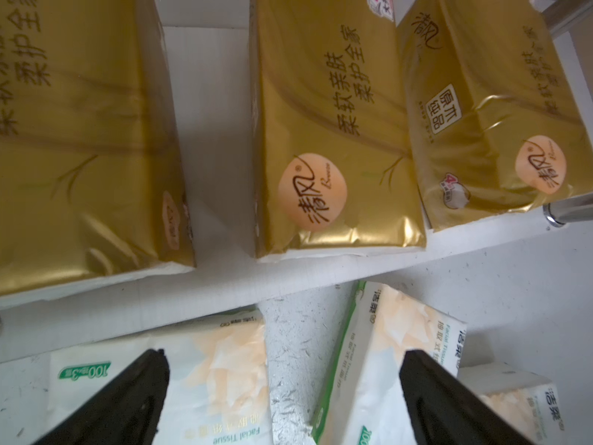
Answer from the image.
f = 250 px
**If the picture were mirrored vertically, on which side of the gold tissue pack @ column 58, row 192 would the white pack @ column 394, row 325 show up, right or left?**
Right

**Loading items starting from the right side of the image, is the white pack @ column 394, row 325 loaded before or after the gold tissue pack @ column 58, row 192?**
Before

